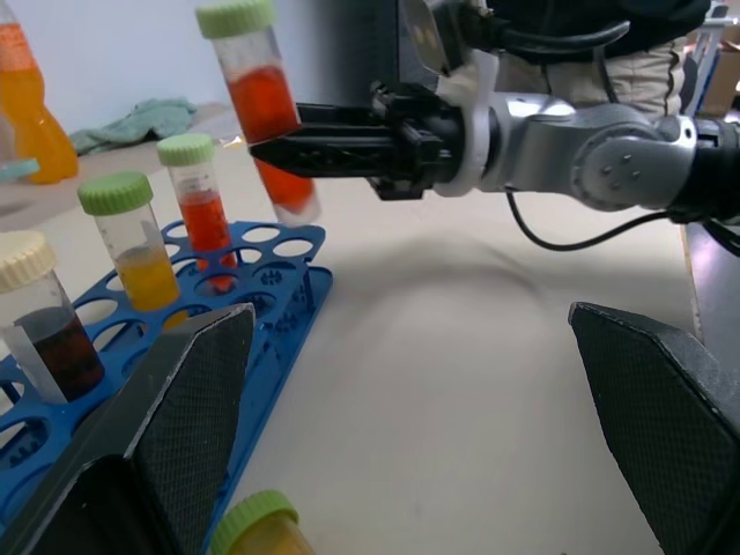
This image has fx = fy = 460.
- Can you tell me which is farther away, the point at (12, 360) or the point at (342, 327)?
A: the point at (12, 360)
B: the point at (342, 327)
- B
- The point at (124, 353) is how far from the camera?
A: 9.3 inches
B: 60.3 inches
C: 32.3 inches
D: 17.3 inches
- A
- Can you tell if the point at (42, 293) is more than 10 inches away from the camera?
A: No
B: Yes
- A
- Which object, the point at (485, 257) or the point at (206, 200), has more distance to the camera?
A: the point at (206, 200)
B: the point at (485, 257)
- B
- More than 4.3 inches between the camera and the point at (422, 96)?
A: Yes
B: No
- A
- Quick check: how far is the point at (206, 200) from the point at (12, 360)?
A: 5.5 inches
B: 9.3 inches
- A
